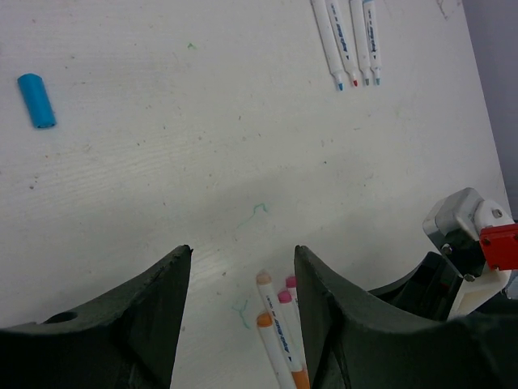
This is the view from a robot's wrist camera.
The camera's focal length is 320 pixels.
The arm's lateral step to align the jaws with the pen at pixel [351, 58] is 11 cm right.
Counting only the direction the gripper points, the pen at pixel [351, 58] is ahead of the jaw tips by 28 cm.
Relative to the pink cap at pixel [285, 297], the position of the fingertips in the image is higher.
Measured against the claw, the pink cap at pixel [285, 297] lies right.
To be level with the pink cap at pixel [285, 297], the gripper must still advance 4 cm.
